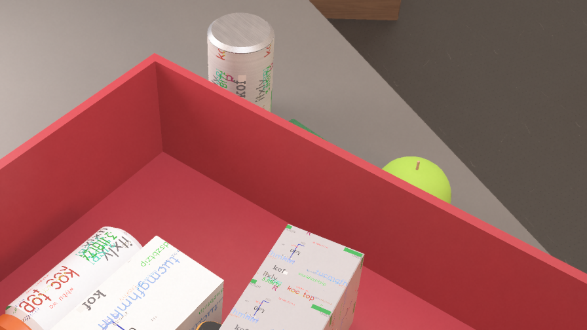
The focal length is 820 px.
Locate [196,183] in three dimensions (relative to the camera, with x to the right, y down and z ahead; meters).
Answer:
(-0.097, 0.019, 0.819)

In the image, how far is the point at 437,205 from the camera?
0.654 metres

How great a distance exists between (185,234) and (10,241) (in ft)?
0.512

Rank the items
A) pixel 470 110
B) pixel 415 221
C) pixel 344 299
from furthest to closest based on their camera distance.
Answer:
pixel 470 110, pixel 415 221, pixel 344 299

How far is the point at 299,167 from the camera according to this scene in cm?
72.9

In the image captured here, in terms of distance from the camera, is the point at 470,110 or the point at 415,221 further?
the point at 470,110

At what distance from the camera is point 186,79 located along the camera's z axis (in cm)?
75.5

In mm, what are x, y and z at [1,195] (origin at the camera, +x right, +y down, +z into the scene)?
(-239, 25, 673)

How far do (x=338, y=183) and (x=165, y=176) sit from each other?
0.203 m

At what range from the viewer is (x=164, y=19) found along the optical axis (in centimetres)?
102.2

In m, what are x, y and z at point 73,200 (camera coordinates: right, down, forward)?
(-0.203, 0.032, 0.757)

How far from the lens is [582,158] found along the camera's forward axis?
2.109 m

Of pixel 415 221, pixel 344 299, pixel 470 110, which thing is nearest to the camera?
pixel 344 299

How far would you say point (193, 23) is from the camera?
1.018 m

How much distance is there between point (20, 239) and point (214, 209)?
0.593ft

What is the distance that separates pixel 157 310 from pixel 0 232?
16.8 cm

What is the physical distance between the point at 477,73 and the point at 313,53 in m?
1.450

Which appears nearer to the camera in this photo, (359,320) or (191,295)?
(191,295)

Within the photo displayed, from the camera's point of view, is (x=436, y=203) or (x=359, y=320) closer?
(x=436, y=203)

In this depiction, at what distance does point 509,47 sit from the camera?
2.438 metres

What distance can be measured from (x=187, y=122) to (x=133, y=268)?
7.52 inches

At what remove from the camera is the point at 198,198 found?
2.642 ft

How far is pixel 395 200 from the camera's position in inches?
26.70
